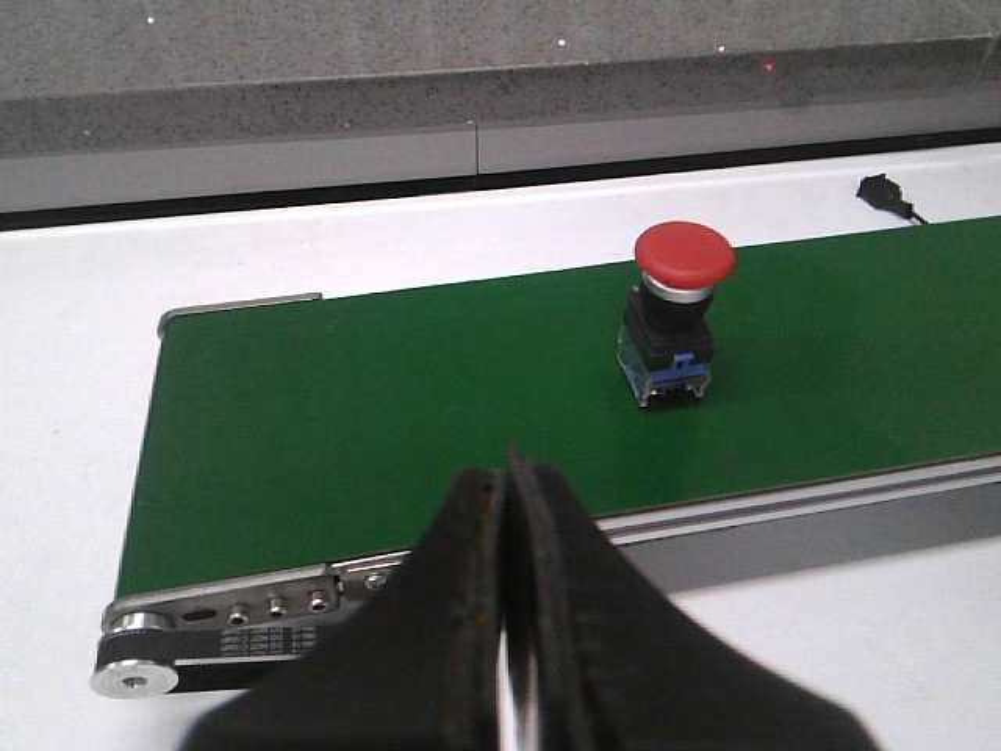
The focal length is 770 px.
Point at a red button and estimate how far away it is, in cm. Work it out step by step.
Location: (685, 257)
Opposite edges: (635, 255), (734, 255)
Apparent size = 734 - 635 = 99 px
Actual size ~ 3.6 cm
Depth = focal length * actual size / apparent size = 770 * 3.6 / 99 = 28.0 cm
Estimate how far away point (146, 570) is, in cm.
28.2
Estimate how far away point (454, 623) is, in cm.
7.3
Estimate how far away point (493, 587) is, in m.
0.09
